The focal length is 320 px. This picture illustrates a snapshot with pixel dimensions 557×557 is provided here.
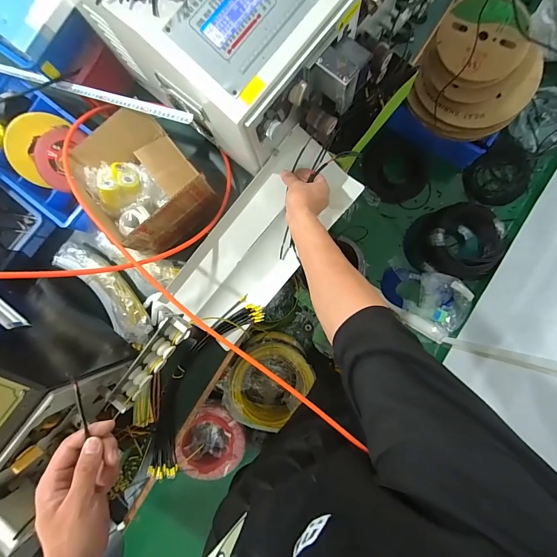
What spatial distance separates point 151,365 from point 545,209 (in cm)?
136.6

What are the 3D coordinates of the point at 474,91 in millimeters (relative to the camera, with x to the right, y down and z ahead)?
(675, -645, 1119)

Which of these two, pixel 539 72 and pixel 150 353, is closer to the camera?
pixel 150 353

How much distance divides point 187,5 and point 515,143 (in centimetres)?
145.5

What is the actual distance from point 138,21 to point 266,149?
0.853 feet

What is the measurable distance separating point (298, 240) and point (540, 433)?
0.67 m

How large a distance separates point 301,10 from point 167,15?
190 mm

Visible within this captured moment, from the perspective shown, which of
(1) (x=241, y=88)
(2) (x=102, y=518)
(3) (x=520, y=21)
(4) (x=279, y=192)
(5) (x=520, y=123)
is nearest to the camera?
(2) (x=102, y=518)

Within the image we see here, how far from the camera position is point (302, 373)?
4.065 feet

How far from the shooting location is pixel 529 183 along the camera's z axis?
1342 mm

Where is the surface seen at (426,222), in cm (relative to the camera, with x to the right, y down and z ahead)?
(63.5, -24.2, 139.3)

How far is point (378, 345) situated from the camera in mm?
346

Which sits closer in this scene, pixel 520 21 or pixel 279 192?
pixel 279 192

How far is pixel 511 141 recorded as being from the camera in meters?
1.34

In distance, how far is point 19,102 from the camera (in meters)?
0.73

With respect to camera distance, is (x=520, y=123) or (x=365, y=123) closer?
(x=365, y=123)

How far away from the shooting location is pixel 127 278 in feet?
2.37

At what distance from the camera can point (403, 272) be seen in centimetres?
139.2

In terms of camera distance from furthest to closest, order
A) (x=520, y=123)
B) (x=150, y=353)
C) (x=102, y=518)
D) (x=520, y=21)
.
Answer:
1. (x=520, y=123)
2. (x=520, y=21)
3. (x=150, y=353)
4. (x=102, y=518)

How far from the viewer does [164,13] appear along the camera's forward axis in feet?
1.46

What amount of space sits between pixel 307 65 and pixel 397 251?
1047 mm

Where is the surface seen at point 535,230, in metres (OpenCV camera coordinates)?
(0.905, -0.168, 1.142)

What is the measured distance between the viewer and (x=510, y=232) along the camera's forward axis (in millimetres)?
1328
